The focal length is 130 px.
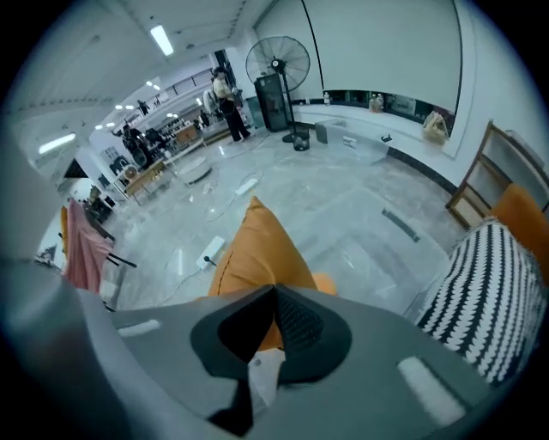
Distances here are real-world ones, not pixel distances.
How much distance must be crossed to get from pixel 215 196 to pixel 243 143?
5.407 ft

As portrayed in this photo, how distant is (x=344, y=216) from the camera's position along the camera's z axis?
0.725m

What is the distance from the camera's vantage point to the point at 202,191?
1.367m

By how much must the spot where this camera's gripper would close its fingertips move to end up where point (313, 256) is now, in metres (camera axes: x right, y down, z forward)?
(0.211, 0.132, 0.517)

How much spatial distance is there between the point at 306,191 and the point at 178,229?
1.149 metres

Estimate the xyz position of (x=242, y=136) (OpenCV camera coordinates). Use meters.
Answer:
(-0.641, -1.753, 2.415)

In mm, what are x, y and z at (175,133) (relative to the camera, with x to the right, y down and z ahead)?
(-2806, -2480, 2804)

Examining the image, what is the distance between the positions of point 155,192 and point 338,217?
2.967 metres

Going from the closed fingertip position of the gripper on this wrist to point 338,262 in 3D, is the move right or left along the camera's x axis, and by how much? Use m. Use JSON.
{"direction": "right", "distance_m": 0.323}

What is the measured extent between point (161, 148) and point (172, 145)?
536 mm

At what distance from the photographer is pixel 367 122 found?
101.1 cm

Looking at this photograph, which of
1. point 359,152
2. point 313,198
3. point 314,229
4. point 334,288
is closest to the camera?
point 334,288

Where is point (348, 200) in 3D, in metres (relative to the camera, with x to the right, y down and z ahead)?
(0.504, -0.127, 0.787)

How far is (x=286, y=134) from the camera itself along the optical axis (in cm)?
201.3

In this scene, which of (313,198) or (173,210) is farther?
(173,210)

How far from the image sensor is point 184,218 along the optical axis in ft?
3.655

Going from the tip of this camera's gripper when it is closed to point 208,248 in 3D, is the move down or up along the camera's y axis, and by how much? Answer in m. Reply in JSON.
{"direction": "down", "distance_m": 0.136}

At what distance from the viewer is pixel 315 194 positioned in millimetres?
900

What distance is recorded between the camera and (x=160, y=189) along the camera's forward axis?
194.8 cm

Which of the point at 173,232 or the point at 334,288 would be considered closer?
the point at 334,288

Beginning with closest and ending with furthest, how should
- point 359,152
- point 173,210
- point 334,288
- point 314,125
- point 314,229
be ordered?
point 334,288 < point 314,229 < point 359,152 < point 173,210 < point 314,125

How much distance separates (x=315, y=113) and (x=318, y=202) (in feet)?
5.752

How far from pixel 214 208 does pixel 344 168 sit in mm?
1209

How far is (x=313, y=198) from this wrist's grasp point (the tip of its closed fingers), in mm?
844

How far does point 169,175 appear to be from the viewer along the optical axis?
233.8cm

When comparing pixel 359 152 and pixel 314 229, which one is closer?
pixel 314 229

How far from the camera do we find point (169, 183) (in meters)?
1.971
